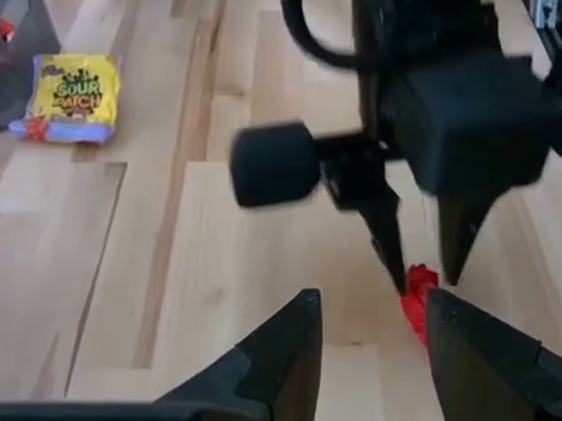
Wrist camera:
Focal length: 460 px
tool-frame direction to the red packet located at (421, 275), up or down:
Down.
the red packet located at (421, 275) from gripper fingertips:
16.7 centimeters.
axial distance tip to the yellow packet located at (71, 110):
26.1 centimeters.
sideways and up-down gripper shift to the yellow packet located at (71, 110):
Left by 21.3 centimeters / up by 2.1 centimeters.
